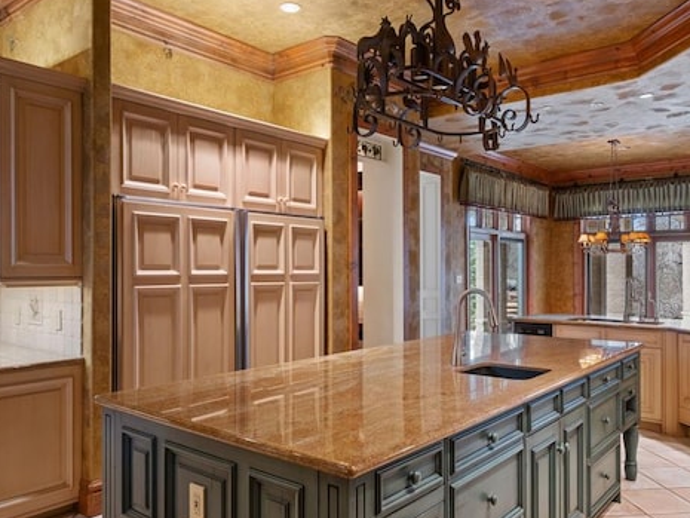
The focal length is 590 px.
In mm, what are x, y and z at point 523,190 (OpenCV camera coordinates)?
(2452, -939, 8107)

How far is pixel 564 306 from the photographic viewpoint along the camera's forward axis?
8.80m

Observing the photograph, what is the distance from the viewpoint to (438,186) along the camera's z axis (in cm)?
649

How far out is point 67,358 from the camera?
3.17 meters

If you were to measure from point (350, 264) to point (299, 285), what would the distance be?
1.70ft

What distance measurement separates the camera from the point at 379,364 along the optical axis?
2.79m

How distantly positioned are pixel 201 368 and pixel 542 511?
7.12 ft

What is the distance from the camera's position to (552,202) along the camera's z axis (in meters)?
9.01

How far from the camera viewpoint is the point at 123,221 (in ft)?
10.9

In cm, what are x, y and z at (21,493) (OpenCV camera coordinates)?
(-165, 120, 300)

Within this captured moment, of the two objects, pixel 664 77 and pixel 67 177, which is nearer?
pixel 67 177

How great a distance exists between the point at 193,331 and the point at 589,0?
10.3 feet

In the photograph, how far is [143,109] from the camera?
3437 millimetres

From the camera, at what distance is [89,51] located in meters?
3.18

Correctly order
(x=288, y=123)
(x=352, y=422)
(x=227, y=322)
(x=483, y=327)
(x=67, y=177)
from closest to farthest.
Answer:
(x=352, y=422) < (x=67, y=177) < (x=227, y=322) < (x=288, y=123) < (x=483, y=327)

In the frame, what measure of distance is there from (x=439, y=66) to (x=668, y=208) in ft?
23.2

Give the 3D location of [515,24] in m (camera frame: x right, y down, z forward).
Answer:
(1.14, -1.57, 3.95)

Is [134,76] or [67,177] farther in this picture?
[134,76]

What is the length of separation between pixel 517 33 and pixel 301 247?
213cm

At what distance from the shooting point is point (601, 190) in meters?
8.53

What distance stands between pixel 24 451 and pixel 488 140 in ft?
9.14

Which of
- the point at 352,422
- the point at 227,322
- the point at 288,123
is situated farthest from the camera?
the point at 288,123

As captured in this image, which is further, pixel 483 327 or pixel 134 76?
pixel 483 327
